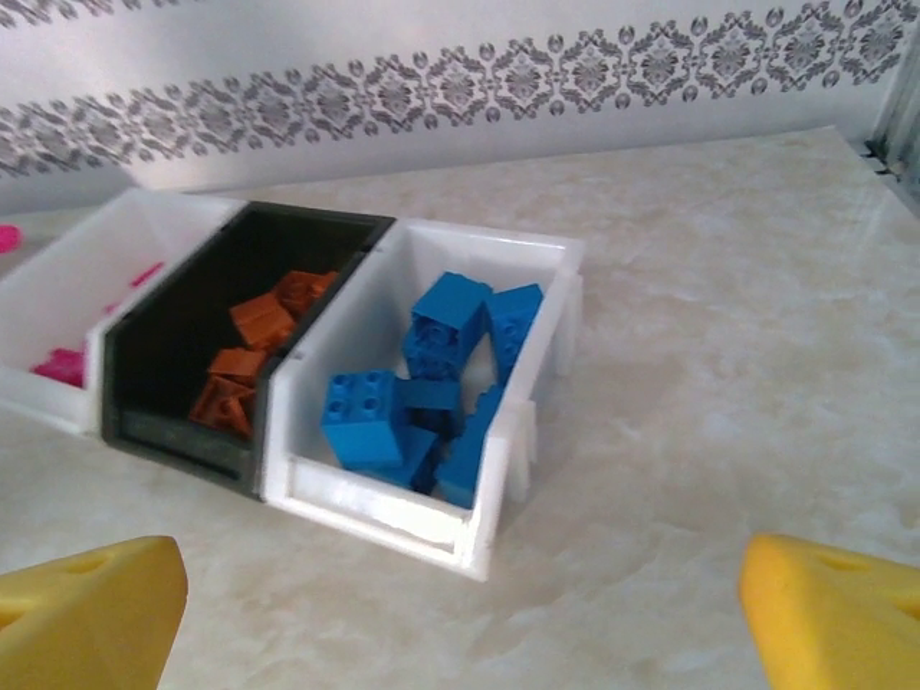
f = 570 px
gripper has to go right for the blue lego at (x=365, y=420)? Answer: no
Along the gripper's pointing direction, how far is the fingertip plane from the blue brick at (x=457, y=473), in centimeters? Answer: 15.3
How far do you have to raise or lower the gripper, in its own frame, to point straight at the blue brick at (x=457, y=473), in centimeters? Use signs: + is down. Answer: 10.1
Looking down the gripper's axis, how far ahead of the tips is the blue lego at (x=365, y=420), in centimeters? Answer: 14.9
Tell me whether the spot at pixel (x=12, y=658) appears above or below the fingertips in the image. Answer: below
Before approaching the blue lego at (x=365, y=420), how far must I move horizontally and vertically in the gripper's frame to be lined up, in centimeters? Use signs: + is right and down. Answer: (-4.3, 6.8)
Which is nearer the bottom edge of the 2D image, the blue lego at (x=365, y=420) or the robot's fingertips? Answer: the robot's fingertips
